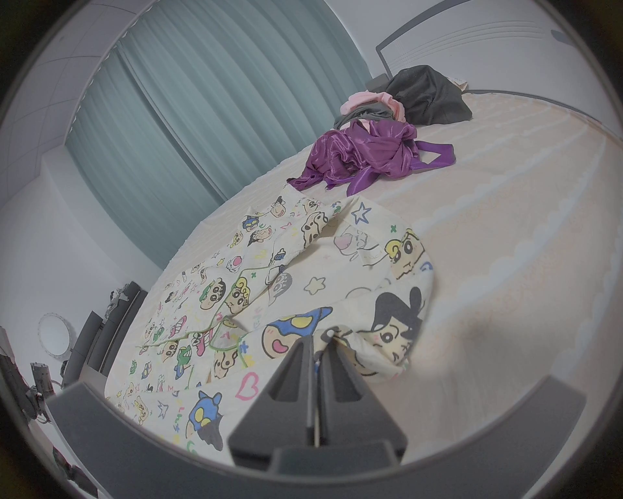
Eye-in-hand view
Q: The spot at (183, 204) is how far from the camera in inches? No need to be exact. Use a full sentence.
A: From the viewpoint of this photo, the spot at (183, 204) is 57 inches away.
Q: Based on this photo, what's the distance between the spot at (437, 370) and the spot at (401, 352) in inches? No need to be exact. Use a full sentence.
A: The real-world distance between the spot at (437, 370) and the spot at (401, 352) is approximately 1 inch.
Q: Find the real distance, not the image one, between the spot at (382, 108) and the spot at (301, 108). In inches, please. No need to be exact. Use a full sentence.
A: A straight line from the spot at (382, 108) to the spot at (301, 108) would be 46 inches long.
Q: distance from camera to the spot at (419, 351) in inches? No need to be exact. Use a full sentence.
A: The spot at (419, 351) appears at a camera distance of 3 inches.
